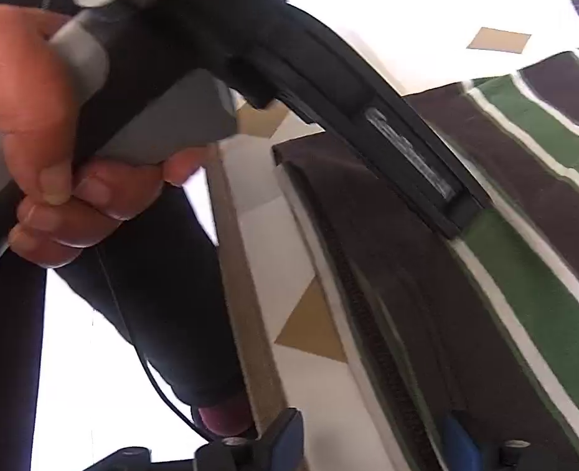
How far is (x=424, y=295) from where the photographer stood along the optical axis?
18.8 cm

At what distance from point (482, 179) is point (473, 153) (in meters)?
0.021

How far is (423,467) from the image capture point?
0.483 ft

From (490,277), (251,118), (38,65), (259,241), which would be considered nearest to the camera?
(38,65)

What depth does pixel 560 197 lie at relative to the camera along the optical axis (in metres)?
0.194

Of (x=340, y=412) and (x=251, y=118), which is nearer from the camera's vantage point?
(x=340, y=412)

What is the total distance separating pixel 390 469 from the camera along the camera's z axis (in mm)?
152

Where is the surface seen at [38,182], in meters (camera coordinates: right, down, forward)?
(-0.074, -0.018, 0.122)

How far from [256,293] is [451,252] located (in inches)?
3.70

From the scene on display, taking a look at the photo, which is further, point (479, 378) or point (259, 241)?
point (259, 241)

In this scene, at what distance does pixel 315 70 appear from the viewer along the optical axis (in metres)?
0.116

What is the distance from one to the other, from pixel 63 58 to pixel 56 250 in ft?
0.223

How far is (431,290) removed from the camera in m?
0.188

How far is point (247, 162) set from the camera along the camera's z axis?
28.9cm

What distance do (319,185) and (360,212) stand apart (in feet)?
0.104

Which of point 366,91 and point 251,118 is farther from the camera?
point 251,118

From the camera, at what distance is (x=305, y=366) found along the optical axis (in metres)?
0.191

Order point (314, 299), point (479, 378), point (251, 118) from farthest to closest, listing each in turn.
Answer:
point (251, 118), point (314, 299), point (479, 378)

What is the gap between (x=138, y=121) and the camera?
0.148 meters

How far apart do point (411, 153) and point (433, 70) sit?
8.20 inches

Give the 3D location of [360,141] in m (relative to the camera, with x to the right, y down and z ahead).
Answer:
(0.019, -0.026, 0.124)

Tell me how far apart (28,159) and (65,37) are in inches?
1.47

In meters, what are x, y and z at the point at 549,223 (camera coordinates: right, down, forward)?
(0.116, -0.009, 0.187)
